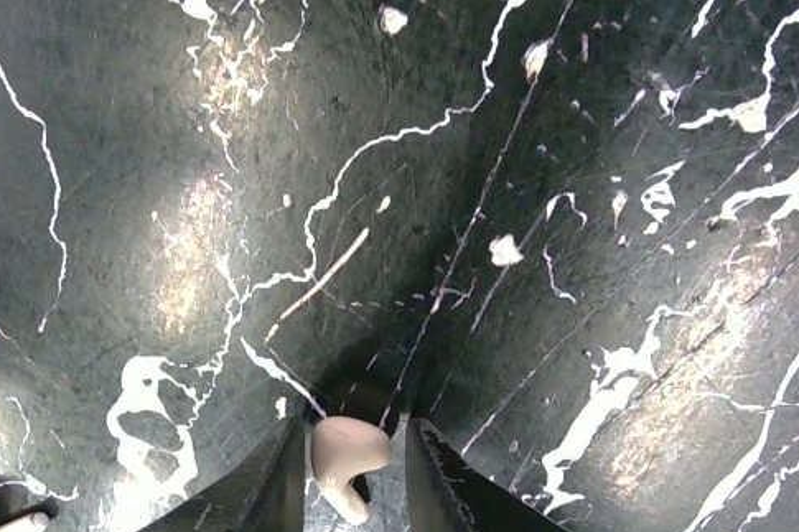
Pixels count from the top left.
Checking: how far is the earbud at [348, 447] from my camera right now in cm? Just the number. 14.5
